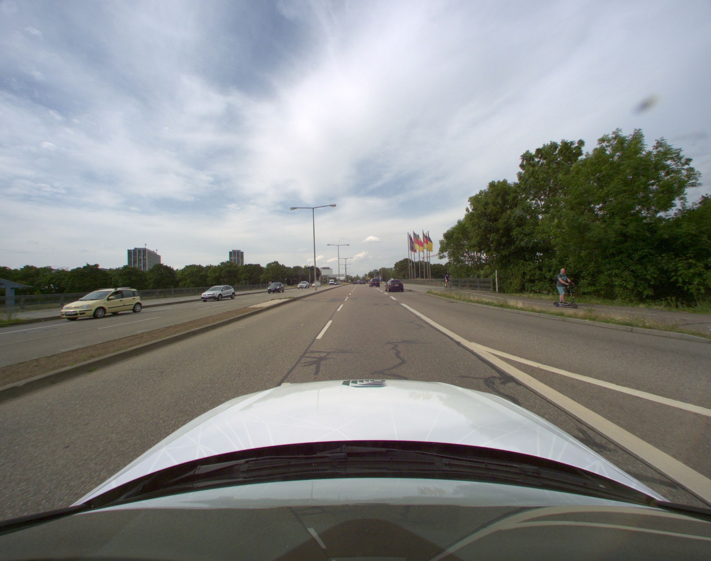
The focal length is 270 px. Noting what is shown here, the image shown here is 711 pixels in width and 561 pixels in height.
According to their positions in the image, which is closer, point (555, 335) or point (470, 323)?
point (555, 335)

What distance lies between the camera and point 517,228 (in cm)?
1619

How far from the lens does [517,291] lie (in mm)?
19310

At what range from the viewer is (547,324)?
8895mm

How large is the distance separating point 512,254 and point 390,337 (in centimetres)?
1591

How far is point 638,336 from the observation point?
715 cm

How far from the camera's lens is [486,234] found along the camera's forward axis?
21543mm

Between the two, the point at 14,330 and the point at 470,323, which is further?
the point at 14,330

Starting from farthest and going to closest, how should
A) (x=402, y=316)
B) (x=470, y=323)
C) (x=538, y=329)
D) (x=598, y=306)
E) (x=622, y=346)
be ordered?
(x=598, y=306) > (x=402, y=316) > (x=470, y=323) > (x=538, y=329) > (x=622, y=346)

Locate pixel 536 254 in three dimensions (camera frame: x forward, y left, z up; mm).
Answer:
(17924, -11868, 1623)

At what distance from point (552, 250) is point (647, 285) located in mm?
5507

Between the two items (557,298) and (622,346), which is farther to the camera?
(557,298)

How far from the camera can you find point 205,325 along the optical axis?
8.50 m

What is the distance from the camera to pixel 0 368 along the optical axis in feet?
14.6

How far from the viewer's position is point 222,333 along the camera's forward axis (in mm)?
7708

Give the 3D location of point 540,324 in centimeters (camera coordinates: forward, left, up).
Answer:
(895, -605, -150)

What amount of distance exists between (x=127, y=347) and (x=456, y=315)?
10.1 meters

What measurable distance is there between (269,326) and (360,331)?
321 centimetres

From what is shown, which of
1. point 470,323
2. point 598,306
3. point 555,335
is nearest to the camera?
point 555,335

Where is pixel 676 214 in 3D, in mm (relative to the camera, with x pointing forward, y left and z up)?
(11505, -13668, 2762)

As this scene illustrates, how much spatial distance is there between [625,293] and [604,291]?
42.2 inches

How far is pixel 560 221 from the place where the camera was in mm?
14275

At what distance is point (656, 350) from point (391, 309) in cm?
868
